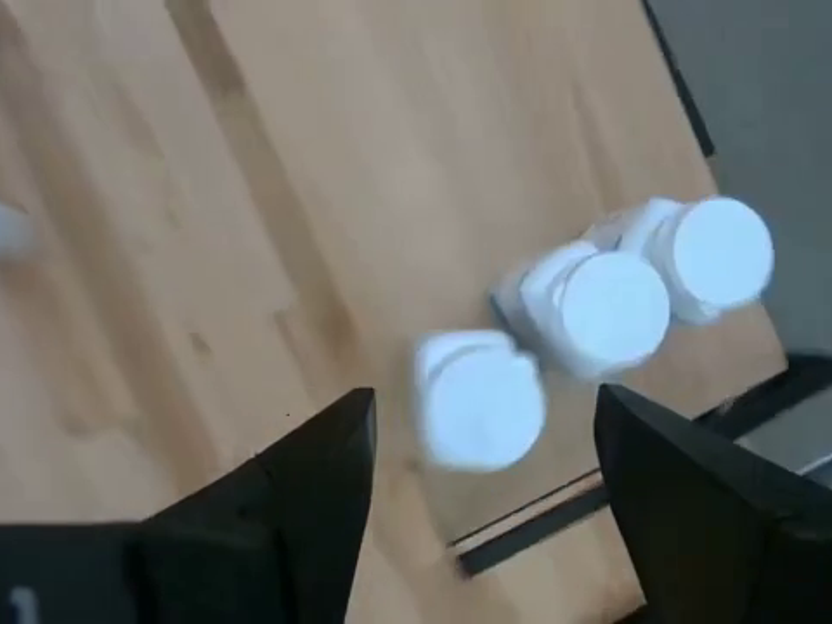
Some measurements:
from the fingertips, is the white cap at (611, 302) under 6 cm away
No.
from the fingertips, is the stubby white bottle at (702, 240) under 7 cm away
No.
